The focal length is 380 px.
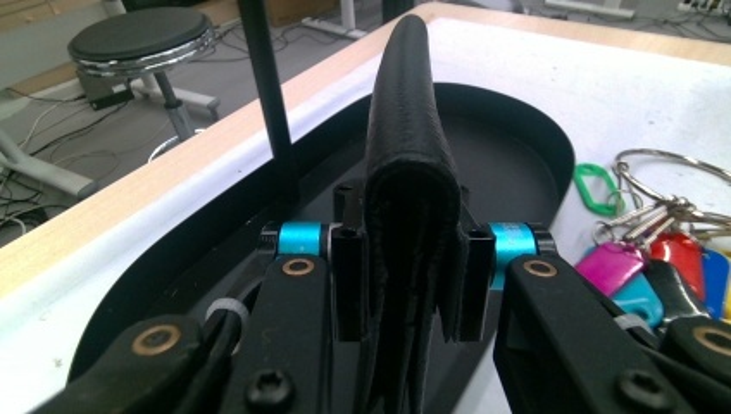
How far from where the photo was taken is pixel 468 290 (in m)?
0.08

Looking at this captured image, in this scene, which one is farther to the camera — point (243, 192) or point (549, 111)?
point (549, 111)

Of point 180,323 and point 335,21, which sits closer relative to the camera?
point 180,323

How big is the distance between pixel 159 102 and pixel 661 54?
1828 mm

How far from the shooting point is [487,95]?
27.6cm

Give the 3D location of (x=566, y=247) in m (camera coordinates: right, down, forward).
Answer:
(0.111, 0.023, 0.207)

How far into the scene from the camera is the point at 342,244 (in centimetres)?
8.2

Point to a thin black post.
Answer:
(269, 104)

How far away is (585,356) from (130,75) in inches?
38.16

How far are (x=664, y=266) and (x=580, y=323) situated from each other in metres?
0.17

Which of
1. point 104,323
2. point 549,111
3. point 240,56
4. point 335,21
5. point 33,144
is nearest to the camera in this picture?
point 104,323

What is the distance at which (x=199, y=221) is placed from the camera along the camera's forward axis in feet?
0.65

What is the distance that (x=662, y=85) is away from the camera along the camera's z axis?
1.071 ft

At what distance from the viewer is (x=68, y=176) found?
1.24 metres

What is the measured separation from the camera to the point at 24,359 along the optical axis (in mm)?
179

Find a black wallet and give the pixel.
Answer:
(406, 156)

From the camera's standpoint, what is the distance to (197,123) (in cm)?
150.7

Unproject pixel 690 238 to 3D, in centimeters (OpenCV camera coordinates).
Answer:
(16.4, 1.6, 18.7)

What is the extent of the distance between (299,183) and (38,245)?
18.0 cm
